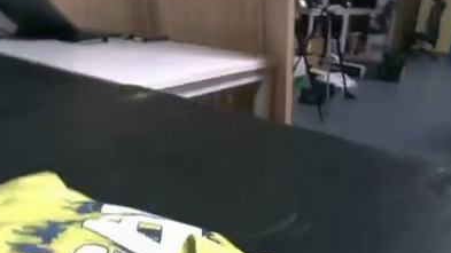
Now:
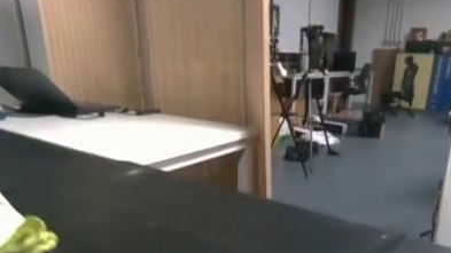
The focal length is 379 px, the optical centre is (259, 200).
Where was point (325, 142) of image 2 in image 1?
[342, 85]
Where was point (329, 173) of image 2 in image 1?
[348, 116]
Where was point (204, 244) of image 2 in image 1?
[225, 173]
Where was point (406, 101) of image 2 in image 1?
[430, 43]
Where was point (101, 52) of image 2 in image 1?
out of view
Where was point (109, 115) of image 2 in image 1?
[113, 40]
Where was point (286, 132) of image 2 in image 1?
[301, 72]
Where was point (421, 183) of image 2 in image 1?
[448, 130]
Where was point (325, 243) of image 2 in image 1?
[369, 176]
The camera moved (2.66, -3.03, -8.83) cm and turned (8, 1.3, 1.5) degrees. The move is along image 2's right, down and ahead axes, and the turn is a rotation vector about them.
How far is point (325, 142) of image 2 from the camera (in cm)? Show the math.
In image 1: (342, 85)
Lens distortion: small
With the camera's turn undone = (342, 85) rotated by (-8, -1.3, -1.5) degrees = (328, 139)
Shift in x = 328 - 325 = 3 px, too small to triangulate
Depth ~ 436.7 cm
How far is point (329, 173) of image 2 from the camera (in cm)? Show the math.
In image 1: (348, 116)
Lens distortion: small
With the camera's turn undone = (348, 116) rotated by (-8, -1.3, -1.5) degrees = (336, 168)
Shift in x = 336 - 329 = 7 px, too small to triangulate
Depth ~ 354.6 cm
